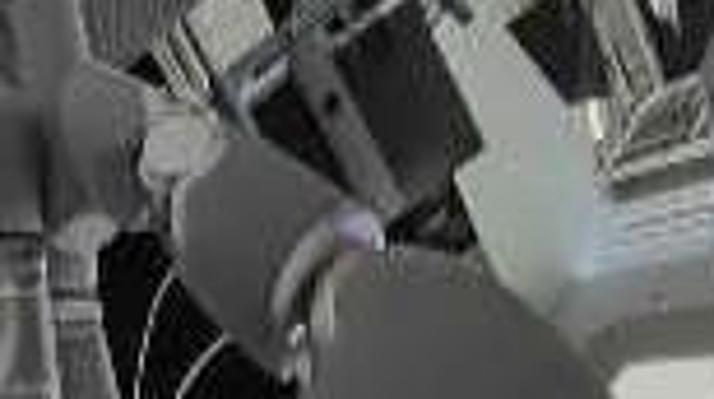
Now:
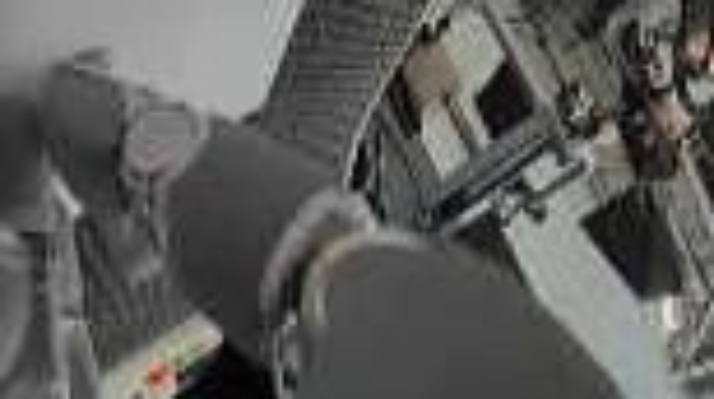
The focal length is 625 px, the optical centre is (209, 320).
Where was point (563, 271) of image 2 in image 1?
[488, 73]
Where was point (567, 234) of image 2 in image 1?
[493, 36]
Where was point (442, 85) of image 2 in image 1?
out of view
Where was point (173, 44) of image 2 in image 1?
out of view
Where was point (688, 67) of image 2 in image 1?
out of view
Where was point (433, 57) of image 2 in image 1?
out of view
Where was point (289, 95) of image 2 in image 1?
out of view
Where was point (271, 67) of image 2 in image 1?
out of view
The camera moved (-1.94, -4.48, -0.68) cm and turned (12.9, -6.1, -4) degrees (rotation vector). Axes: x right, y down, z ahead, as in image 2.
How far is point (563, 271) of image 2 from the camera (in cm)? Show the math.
Same point in image 1: (488, 73)
Lens distortion: too large to triangulate
Depth by eye ~ 266.3 cm
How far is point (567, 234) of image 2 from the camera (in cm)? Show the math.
Same point in image 1: (493, 36)
Lens distortion: too large to triangulate
Depth by eye ~ 265.6 cm
